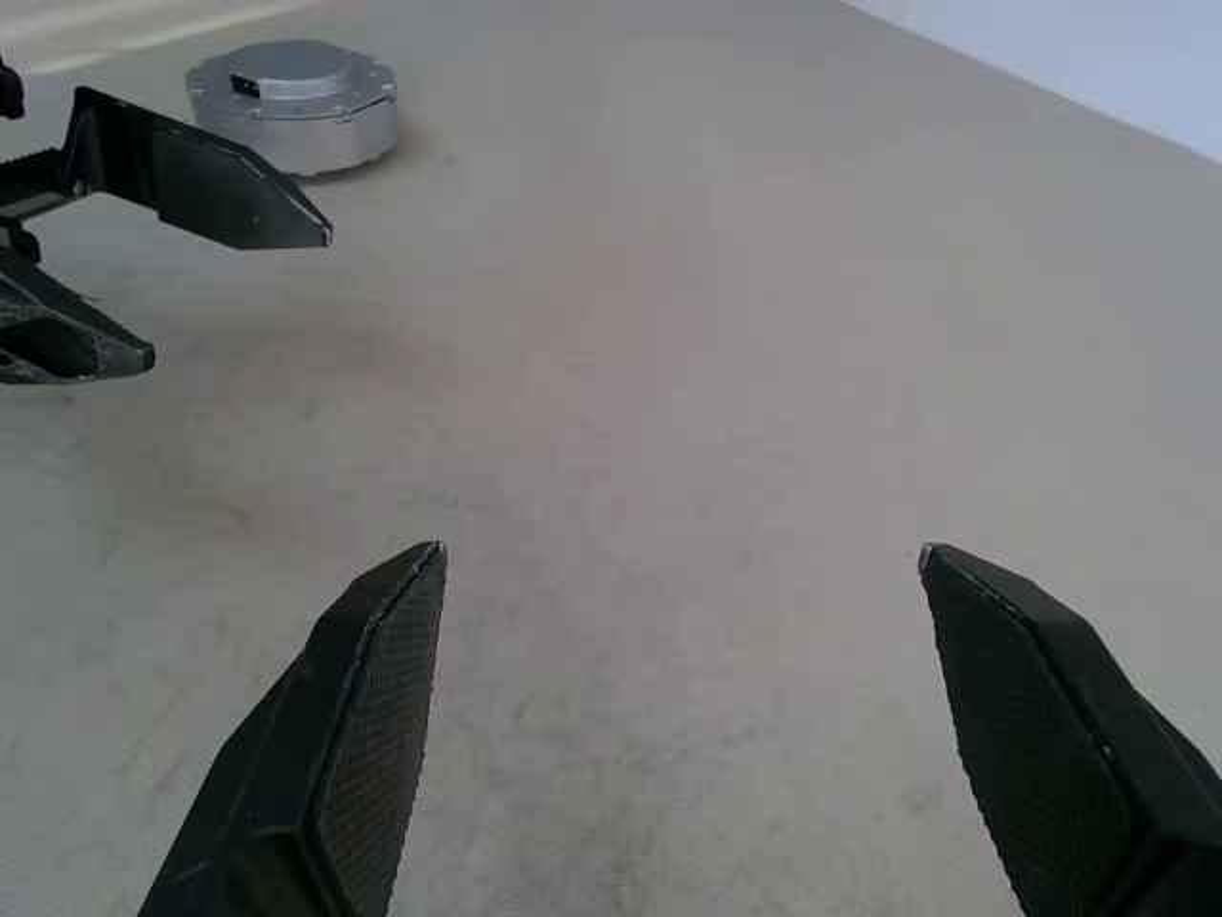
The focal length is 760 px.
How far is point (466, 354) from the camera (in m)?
0.265
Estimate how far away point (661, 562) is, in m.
0.204
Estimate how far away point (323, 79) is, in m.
0.344
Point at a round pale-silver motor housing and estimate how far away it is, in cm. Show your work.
Position in the image: (308, 104)
Endpoints: (193, 107), (394, 107)
Span in pixels = 394 − 193 = 201 px
Physical span ≈ 8.9 cm
Distance = focal length × physical span ÷ span in pixels = 760 × 8.9 ÷ 201 = 33.7 cm
